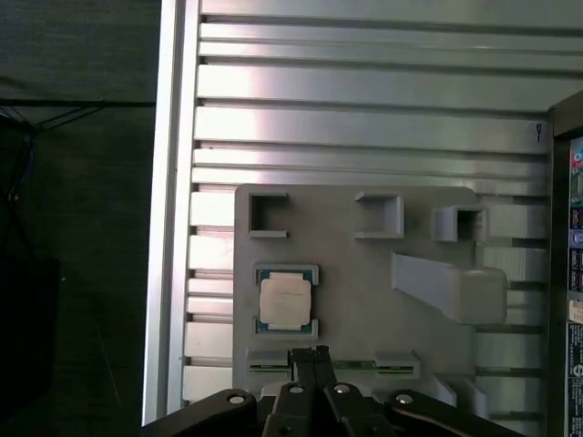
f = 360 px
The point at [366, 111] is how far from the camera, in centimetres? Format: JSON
{"value_cm": 33.6}
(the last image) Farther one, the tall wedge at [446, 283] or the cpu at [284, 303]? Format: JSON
{"value": "cpu"}
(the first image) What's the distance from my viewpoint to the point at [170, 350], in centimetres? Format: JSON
{"value_cm": 32.9}
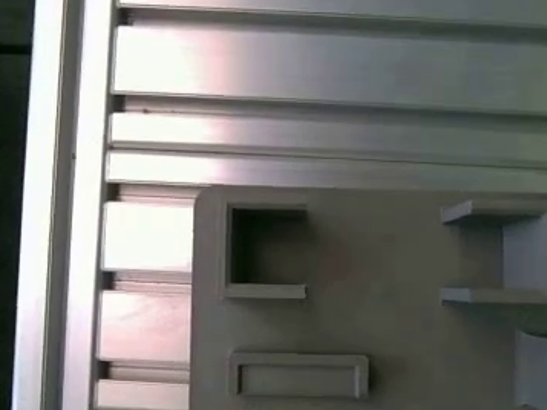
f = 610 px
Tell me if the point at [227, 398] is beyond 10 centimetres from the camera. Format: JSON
{"value": true}
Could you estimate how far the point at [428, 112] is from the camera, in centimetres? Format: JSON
{"value_cm": 27.9}
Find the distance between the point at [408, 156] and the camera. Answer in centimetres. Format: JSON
{"value_cm": 27.6}
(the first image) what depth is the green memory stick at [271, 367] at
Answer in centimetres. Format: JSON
{"value_cm": 30.2}
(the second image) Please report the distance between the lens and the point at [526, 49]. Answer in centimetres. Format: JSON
{"value_cm": 28.1}
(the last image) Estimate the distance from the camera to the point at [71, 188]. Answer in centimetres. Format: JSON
{"value_cm": 27.8}
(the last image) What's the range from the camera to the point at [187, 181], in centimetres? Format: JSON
{"value_cm": 27.5}
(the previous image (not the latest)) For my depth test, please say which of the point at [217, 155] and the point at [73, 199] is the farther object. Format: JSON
{"value": "point at [73, 199]"}
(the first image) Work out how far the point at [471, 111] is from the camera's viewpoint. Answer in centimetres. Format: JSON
{"value_cm": 33.8}
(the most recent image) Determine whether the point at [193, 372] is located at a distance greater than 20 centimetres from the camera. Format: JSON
{"value": true}
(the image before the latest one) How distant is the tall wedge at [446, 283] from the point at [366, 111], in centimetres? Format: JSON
{"value_cm": 19.6}
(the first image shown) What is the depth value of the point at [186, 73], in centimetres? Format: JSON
{"value_cm": 33.6}
